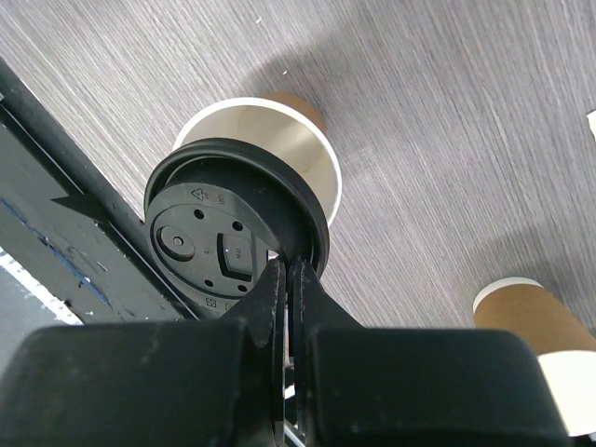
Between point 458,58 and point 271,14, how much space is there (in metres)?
0.120

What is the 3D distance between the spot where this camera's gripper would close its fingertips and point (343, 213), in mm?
150

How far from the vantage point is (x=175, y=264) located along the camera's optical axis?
0.532ft

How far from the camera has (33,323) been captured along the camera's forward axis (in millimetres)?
398

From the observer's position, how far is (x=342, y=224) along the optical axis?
29.7 cm

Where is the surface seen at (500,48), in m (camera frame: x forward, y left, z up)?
(0.222, -0.124, 0.107)

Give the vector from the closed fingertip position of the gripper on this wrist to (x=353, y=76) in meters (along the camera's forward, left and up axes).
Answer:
(0.090, -0.038, 0.114)

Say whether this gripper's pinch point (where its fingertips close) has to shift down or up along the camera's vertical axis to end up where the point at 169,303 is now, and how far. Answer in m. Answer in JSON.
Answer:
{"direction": "down", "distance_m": 0.062}

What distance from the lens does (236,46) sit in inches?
9.35

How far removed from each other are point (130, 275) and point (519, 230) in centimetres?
34.3

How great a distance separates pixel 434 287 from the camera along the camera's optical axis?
31.9cm

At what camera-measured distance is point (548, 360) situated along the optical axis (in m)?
0.225

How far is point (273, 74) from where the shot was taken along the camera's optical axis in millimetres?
244

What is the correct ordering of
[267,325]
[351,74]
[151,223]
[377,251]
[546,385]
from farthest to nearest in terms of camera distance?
[377,251] → [351,74] → [151,223] → [267,325] → [546,385]

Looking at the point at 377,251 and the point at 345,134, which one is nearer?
the point at 345,134

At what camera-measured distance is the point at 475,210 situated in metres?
0.278

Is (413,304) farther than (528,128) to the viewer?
Yes

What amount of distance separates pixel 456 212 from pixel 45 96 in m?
0.323

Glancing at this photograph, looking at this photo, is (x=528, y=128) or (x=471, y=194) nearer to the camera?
(x=528, y=128)

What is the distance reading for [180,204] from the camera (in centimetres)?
14.2

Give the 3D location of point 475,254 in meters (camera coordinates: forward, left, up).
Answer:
(0.298, -0.144, -0.026)

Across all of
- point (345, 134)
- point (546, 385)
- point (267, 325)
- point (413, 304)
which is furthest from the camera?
point (413, 304)

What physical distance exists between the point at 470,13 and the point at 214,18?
0.157 metres

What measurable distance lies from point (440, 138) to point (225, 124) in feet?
0.501

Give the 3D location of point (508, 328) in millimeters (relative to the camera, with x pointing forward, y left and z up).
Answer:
(260, -151, -76)

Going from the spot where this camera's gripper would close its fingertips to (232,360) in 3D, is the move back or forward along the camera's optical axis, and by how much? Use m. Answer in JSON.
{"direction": "back", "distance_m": 0.114}

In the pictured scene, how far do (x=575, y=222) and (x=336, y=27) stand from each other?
0.227 metres
